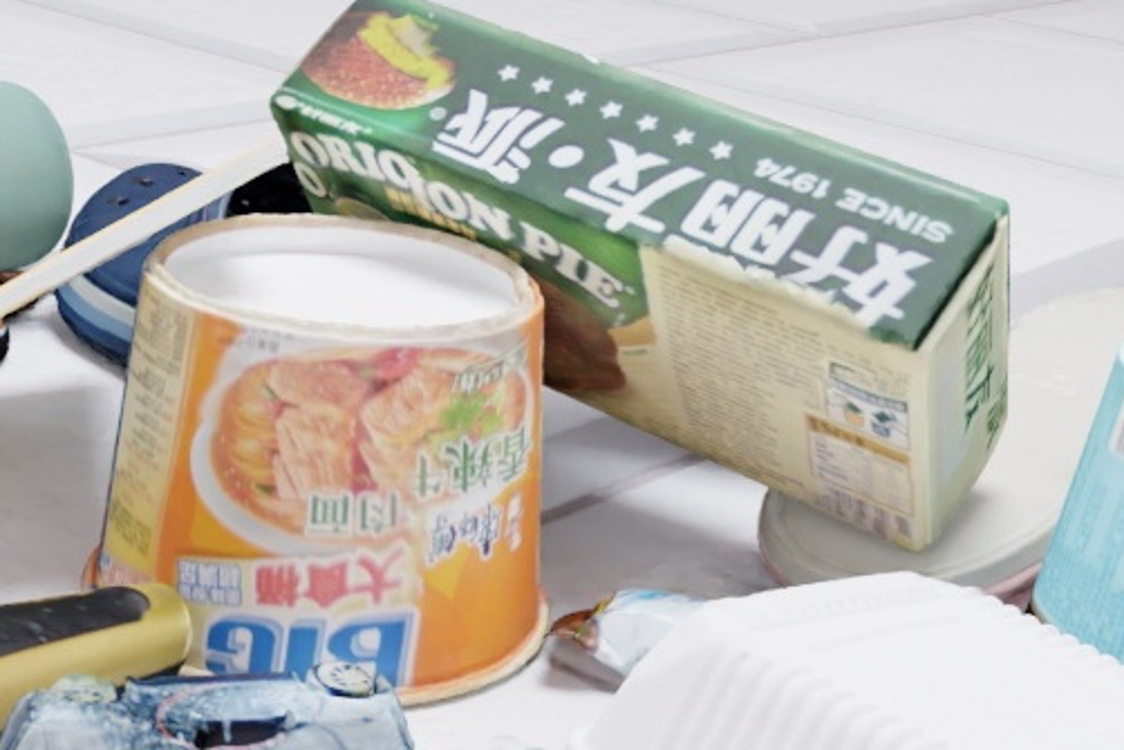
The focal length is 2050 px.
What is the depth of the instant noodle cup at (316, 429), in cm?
63.6
